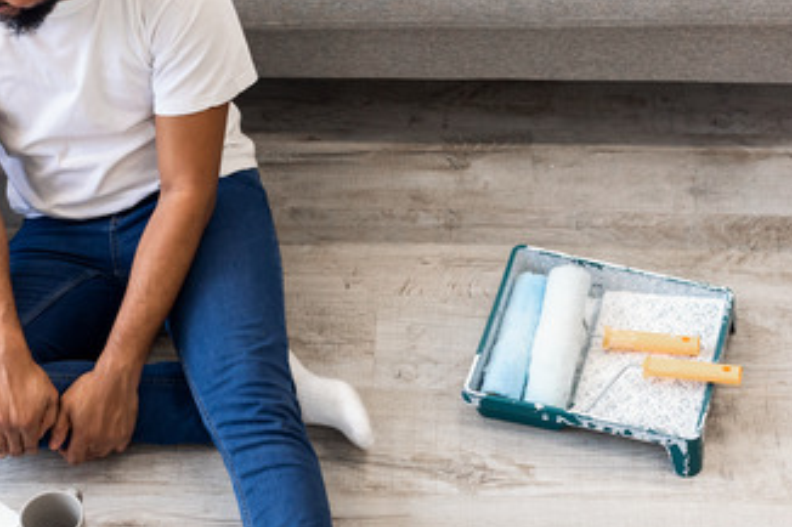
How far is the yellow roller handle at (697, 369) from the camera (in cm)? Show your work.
Opposite edges: (641, 366), (742, 374)
Physical size ≈ 13.2 cm
Size in pixels = √((742 - 641)² + (374 - 366)²) = 101 px
Focal length ≈ 1530 px
Depth = focal length × physical size / size in pixels = 1530 × 13.2 / 101 = 200.0 cm
